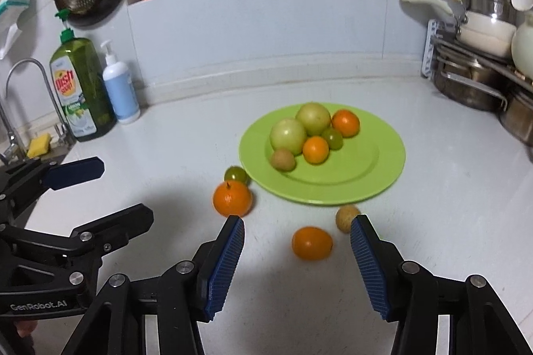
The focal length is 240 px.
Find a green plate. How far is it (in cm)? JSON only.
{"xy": [356, 167], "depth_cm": 29.6}
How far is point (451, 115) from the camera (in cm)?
41.9
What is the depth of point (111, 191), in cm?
27.3
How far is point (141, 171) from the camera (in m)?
0.308
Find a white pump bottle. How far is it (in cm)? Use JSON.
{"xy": [117, 88], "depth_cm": 37.5}
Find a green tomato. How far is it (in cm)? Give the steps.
Location: (235, 173)
Edges: (225, 172), (250, 177)
Apparent span = √((250 - 225)² + (177 - 172)²) = 25 px
True span ≈ 2.9 cm
Distance = focal length × true span / apparent span = 240 × 2.9 / 25 = 27.8 cm
